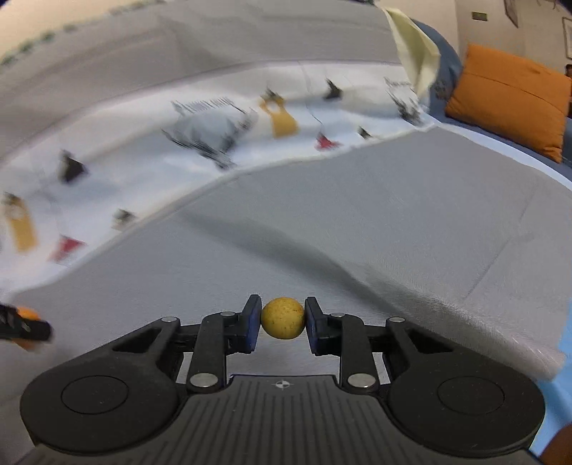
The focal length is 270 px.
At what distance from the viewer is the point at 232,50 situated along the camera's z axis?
45.7cm

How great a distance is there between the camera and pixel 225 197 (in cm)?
43.0

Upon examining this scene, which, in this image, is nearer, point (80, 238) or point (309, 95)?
point (80, 238)

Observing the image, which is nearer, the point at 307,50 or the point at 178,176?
the point at 178,176

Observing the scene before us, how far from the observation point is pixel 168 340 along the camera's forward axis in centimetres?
7.5

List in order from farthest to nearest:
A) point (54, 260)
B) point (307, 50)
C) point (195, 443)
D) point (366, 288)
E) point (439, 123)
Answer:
point (439, 123)
point (307, 50)
point (54, 260)
point (366, 288)
point (195, 443)

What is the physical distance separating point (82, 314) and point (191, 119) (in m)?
0.393

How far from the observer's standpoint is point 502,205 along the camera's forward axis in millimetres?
348

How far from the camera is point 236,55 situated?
0.465m

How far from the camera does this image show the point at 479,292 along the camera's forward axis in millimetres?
229

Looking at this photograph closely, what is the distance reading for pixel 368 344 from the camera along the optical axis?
0.074m

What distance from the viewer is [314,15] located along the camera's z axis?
1.689 feet

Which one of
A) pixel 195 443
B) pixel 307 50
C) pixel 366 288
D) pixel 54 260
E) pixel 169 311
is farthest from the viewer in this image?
pixel 307 50

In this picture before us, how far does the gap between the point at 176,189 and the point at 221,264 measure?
239 mm

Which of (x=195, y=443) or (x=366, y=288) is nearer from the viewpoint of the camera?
(x=195, y=443)

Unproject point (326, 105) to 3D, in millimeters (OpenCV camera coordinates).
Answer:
(105, -330, 595)

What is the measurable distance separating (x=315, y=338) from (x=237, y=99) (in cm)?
53.0

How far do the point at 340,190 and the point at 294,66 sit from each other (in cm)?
34.4

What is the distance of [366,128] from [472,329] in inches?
24.77

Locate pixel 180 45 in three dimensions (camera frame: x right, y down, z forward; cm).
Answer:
(-20.9, -39.3, 40.7)

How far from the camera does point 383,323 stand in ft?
0.713

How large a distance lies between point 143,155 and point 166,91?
0.135 m

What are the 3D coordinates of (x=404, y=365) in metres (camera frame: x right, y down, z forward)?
(0.034, 0.036, 0.065)
